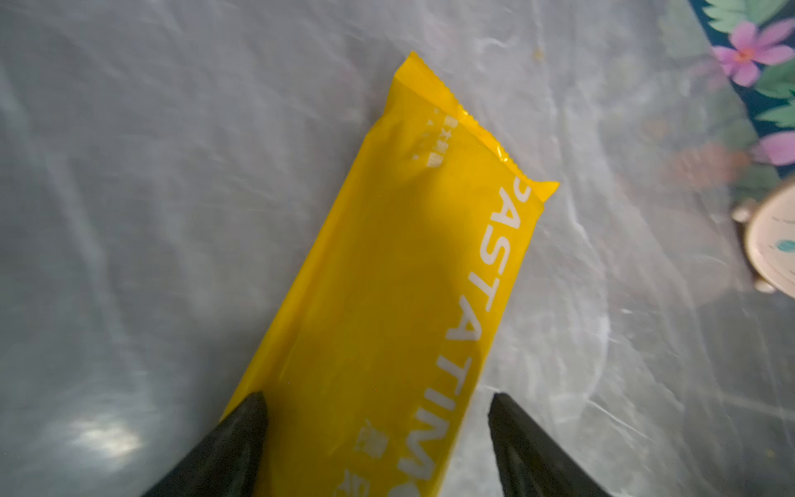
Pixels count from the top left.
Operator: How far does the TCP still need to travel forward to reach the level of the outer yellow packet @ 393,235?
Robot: 2.6 centimeters
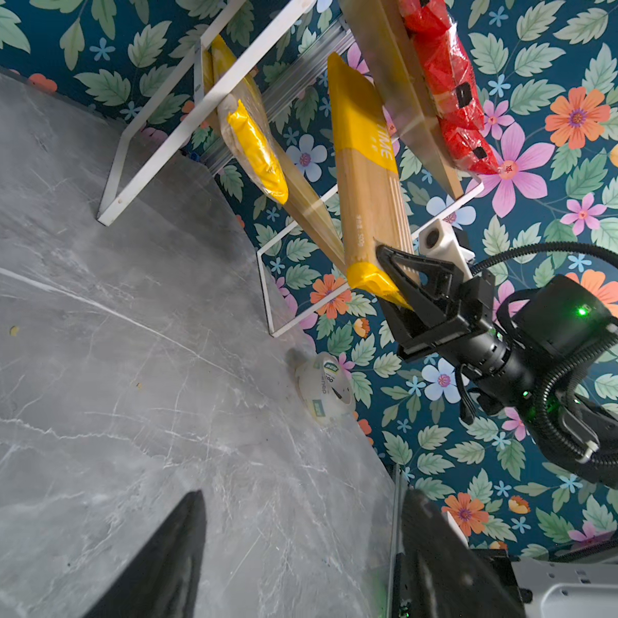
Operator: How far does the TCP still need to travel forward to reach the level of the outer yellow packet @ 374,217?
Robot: 26.1 centimeters
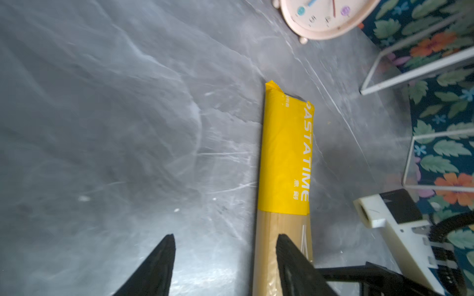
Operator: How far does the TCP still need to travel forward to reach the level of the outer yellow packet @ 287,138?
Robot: 12.8 centimeters
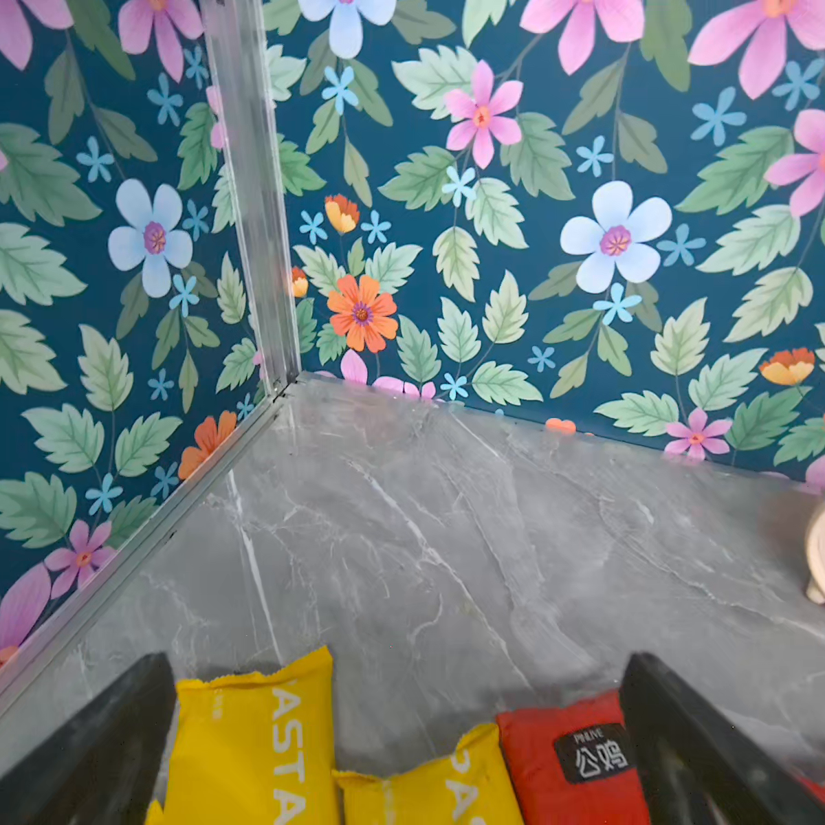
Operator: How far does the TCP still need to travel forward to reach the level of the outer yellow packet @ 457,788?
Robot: 6.6 centimeters
